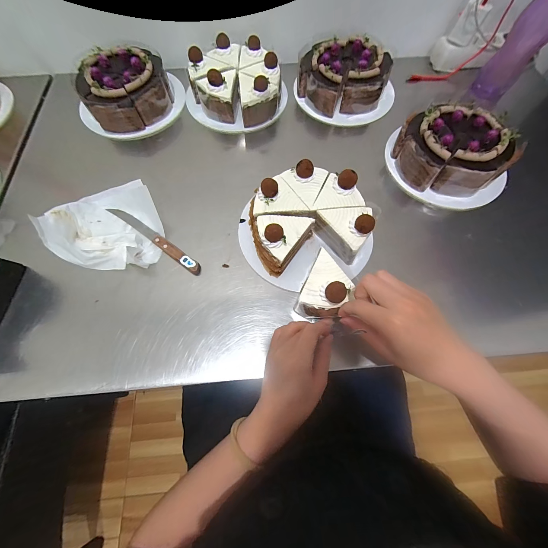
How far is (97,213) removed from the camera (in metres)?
0.391

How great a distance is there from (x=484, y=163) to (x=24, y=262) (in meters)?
0.718

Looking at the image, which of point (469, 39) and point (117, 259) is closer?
point (117, 259)

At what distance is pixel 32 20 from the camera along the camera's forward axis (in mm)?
509

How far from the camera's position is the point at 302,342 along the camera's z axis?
276 mm

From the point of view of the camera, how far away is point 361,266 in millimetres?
372

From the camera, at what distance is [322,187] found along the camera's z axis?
0.361m

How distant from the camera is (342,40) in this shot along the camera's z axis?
1.547ft

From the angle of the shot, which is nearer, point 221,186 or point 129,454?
point 221,186

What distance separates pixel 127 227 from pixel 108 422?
87.9cm

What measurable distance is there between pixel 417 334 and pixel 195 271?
29.4 centimetres

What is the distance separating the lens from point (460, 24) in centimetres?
46.8

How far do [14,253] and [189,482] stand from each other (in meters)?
0.413

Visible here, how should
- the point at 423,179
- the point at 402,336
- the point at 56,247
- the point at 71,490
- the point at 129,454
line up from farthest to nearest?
the point at 129,454
the point at 71,490
the point at 423,179
the point at 56,247
the point at 402,336

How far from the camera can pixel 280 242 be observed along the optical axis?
1.059 feet

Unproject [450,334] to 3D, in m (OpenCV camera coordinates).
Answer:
(0.170, 0.059, 0.233)

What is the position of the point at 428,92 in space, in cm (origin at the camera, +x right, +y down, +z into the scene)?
(36.4, -42.8, 56.8)

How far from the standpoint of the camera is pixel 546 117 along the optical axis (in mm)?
514

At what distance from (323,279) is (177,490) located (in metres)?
0.311

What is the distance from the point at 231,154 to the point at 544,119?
67.5cm

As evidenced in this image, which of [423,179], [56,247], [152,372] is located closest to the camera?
[152,372]

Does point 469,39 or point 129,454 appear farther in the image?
point 129,454

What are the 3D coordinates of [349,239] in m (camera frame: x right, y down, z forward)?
(0.103, -0.048, 0.331)
